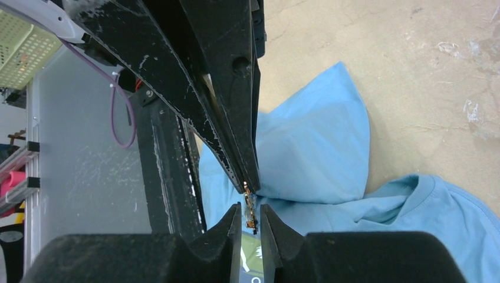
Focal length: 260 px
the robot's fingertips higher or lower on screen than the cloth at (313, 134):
lower
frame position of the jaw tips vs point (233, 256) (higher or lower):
higher
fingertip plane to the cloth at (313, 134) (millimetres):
160
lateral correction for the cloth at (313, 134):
right
